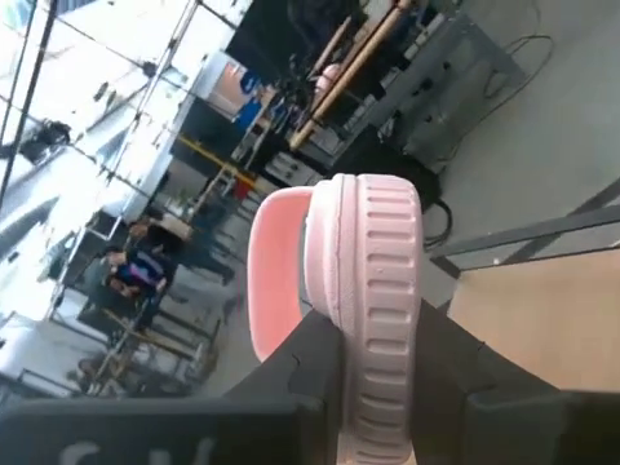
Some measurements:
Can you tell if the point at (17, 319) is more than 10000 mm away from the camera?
no
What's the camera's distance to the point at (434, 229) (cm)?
227.6 cm
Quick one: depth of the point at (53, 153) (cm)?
390.4 cm
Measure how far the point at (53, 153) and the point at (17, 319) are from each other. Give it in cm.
187.8 cm
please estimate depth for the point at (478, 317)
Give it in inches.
12.0 in
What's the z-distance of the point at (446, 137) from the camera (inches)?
111.0 in
